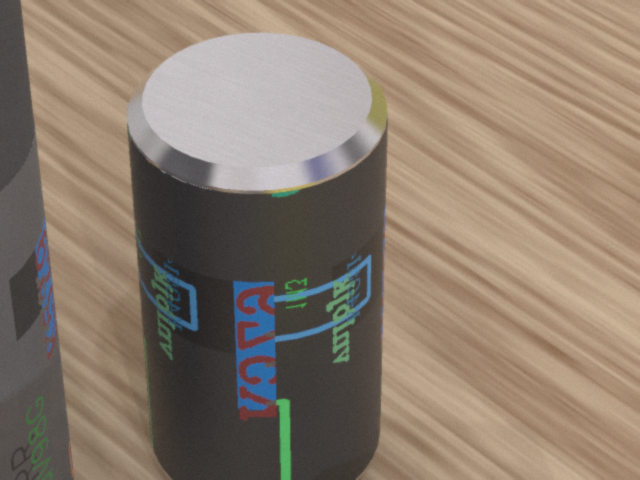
Which would the camera see as farther away: point (309,69) or point (124,210)? Return JSON. -> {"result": "point (124,210)"}
Is point (177,72) at less than 400mm from the camera? Return JSON. -> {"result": false}
What's the distance to point (243,75) from the camera position? Answer in millimetres. Return JSON. -> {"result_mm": 529}
Tell me how far into the scene the can at (261,258) sits, measured from the camera. Answer in millimetres. Return JSON. -> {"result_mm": 512}
